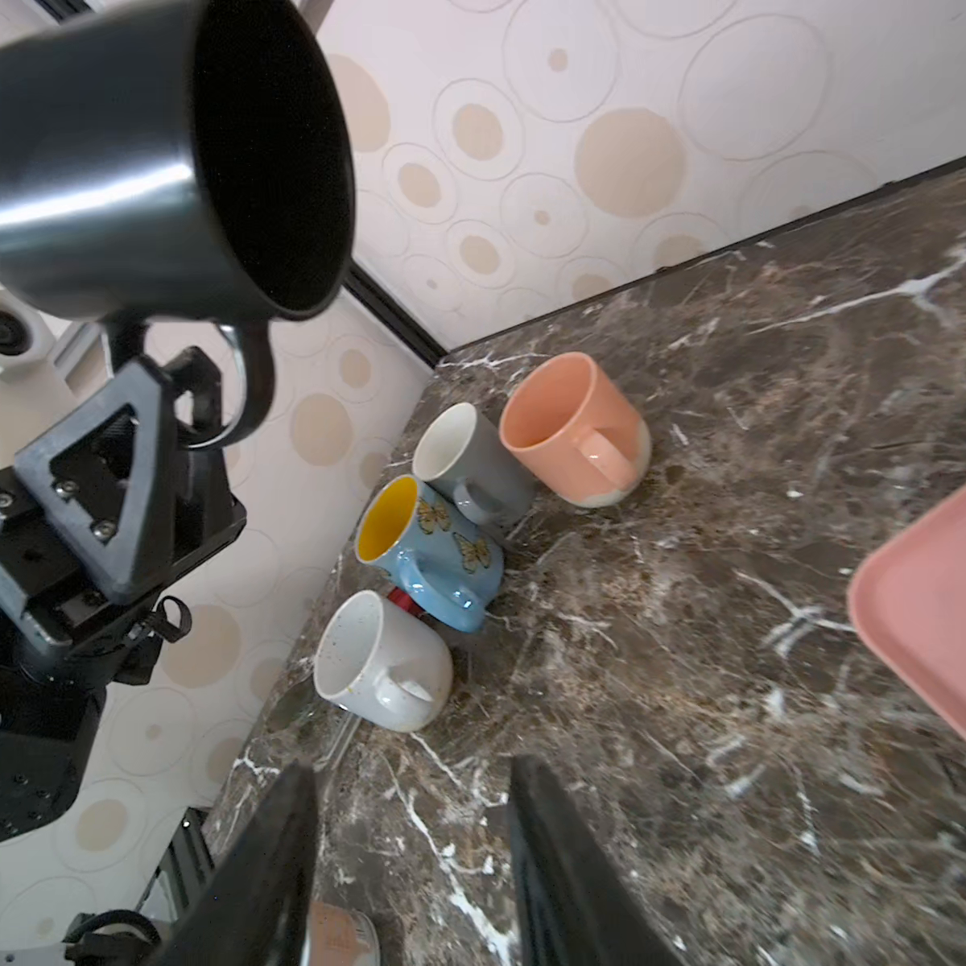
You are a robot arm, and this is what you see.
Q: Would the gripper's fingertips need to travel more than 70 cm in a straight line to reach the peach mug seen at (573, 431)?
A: No
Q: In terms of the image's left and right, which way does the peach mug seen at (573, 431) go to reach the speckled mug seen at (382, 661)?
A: Left
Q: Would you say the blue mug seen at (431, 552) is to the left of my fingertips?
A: No
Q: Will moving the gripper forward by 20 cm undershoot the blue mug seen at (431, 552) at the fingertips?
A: Yes
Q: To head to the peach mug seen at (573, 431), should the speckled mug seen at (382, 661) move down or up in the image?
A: Up
